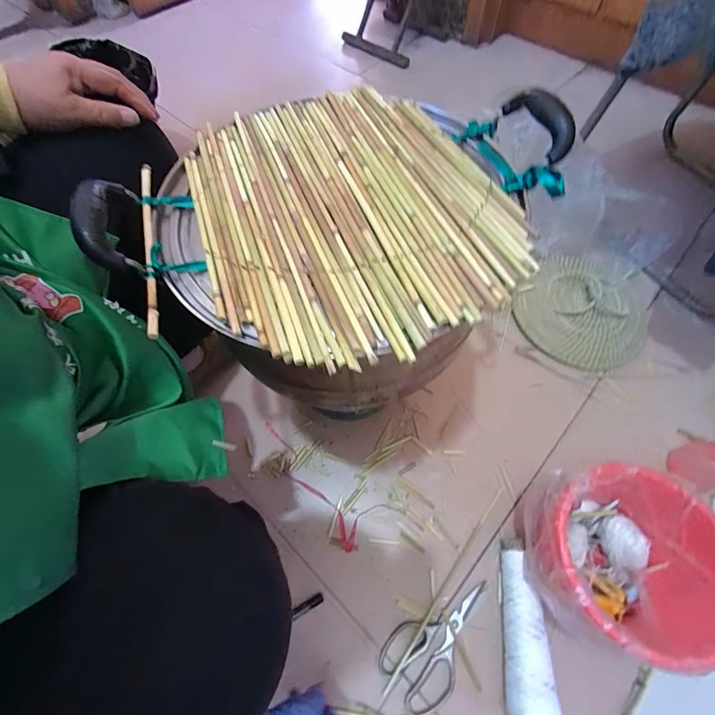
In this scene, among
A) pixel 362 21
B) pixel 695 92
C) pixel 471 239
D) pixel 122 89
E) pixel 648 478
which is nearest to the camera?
pixel 471 239

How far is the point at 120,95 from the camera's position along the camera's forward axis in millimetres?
375

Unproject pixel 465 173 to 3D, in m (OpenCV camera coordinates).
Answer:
(0.111, -0.188, 0.365)

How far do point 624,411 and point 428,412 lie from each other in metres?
0.40

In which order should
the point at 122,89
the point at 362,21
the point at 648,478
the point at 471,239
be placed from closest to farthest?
the point at 471,239 → the point at 122,89 → the point at 648,478 → the point at 362,21

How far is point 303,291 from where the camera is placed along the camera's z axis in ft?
1.00

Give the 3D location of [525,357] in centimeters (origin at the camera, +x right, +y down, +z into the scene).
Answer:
(36.0, 0.0, 77.4)

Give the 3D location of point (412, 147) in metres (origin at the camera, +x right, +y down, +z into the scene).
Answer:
(0.061, -0.231, 0.394)

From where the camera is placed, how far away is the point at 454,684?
538 millimetres

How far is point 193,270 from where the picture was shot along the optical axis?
32.9cm

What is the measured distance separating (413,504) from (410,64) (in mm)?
1499

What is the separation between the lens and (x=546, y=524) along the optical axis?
0.51m

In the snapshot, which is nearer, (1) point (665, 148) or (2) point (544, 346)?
(2) point (544, 346)

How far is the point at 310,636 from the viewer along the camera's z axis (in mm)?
564

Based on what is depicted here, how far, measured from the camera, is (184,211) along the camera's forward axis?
369mm

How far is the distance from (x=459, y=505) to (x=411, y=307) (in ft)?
1.58

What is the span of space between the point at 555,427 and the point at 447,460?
0.747 ft

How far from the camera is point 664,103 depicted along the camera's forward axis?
104.8cm

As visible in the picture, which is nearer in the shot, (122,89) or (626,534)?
(122,89)

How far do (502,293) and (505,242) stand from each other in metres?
0.06

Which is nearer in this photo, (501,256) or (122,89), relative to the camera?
(501,256)

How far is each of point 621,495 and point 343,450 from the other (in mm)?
450

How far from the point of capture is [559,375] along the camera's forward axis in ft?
2.48
